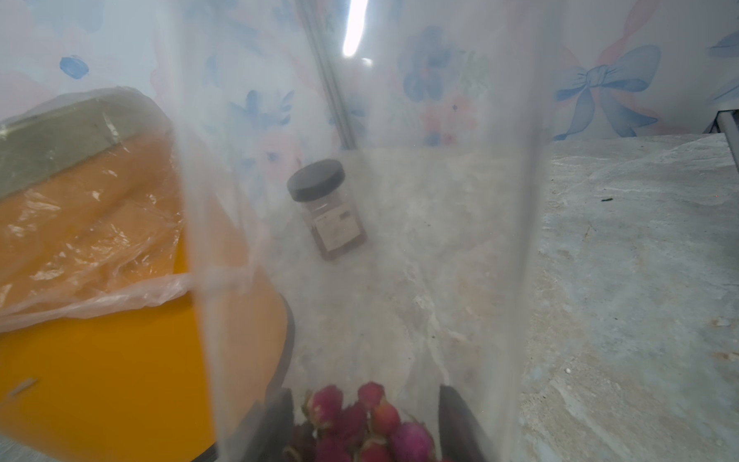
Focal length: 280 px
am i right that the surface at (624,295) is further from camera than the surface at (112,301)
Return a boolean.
true
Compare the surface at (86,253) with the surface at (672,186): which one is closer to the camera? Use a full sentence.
Between the surface at (86,253) and the surface at (672,186), the one that comes first in depth is the surface at (86,253).
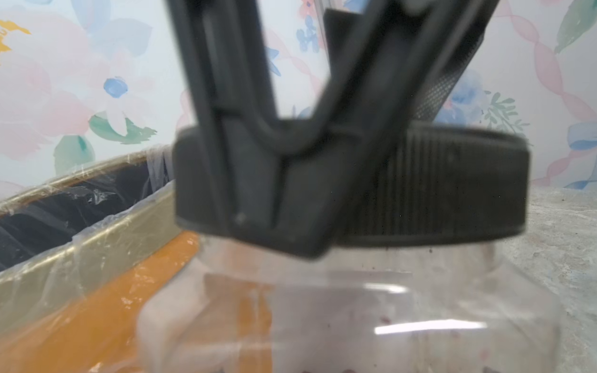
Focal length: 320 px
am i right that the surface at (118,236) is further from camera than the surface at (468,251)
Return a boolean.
true
